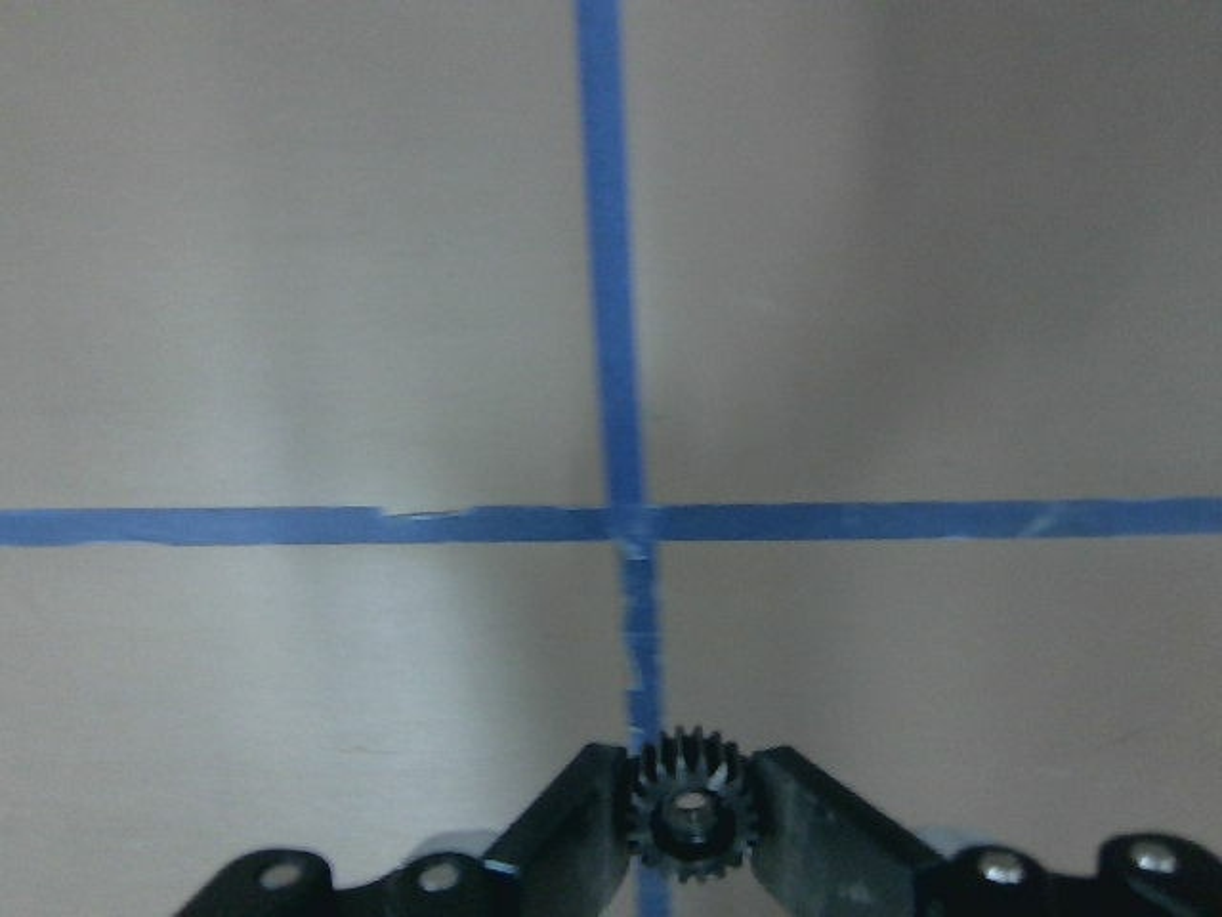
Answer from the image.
Prompt: Grasp planning: width of the gear? Measure in centimetres.
Response: Approximately 1.8 centimetres.

